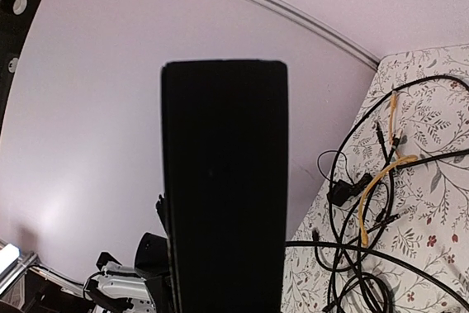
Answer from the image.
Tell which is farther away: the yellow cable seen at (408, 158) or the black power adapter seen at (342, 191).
the black power adapter
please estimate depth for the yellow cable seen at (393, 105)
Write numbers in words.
nineteen inches
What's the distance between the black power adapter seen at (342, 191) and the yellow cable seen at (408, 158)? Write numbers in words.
seven inches
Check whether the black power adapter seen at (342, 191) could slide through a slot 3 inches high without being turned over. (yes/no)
yes
